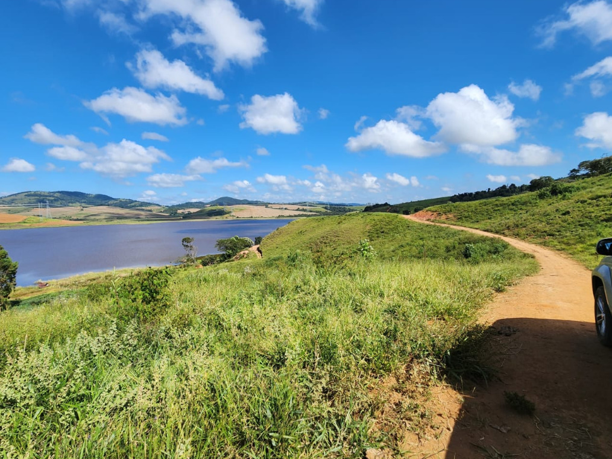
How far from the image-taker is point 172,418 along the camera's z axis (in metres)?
2.63

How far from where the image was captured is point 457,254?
72.2 feet

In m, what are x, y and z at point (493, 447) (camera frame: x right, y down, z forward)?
(1.90, 2.25, 3.01)

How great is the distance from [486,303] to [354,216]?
51224 mm

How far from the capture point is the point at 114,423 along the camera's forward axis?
8.47ft

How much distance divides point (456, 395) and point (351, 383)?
1.36 meters

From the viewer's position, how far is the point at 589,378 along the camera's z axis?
13.4ft

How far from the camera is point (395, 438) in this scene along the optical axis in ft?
10.1

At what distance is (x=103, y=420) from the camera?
8.37 ft

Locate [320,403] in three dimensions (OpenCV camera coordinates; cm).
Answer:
(15, 201, 321)

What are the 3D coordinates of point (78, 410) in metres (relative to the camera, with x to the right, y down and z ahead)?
(-2.31, 1.85, 2.66)

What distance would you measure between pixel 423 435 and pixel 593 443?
62.8 inches

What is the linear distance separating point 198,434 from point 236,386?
27.5 inches

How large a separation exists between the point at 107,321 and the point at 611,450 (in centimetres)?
762

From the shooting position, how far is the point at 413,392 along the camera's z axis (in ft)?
12.2

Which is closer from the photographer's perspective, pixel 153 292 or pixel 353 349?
pixel 353 349

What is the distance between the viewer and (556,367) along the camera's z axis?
439 centimetres

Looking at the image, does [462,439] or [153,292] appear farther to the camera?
[153,292]

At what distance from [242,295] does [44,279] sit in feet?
250

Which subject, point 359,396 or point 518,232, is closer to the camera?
point 359,396

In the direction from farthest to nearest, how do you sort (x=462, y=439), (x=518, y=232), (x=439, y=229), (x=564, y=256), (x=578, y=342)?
1. (x=439, y=229)
2. (x=518, y=232)
3. (x=564, y=256)
4. (x=578, y=342)
5. (x=462, y=439)

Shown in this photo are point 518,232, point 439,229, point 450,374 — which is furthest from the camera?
point 439,229

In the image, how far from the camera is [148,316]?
19.4 feet
